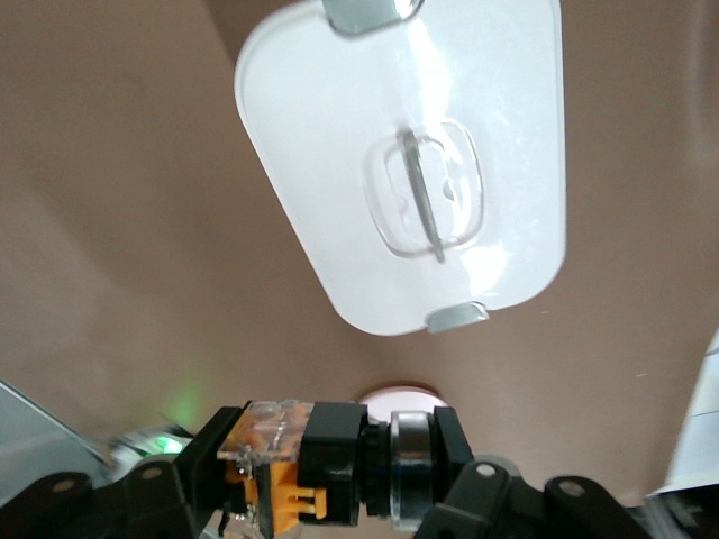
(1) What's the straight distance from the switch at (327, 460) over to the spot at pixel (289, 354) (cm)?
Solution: Measured point to point, the switch at (327, 460) and the spot at pixel (289, 354) are 62.1 cm apart.
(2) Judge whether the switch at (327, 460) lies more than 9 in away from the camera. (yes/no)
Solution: no
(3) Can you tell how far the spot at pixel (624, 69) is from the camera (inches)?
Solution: From the lens, the spot at pixel (624, 69) is about 18.1 in away.
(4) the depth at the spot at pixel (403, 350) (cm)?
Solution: The spot at pixel (403, 350) lies at roughly 73.6 cm from the camera.
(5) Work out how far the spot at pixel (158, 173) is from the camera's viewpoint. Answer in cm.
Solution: The z-distance from the camera to the spot at pixel (158, 173) is 51.1 cm.
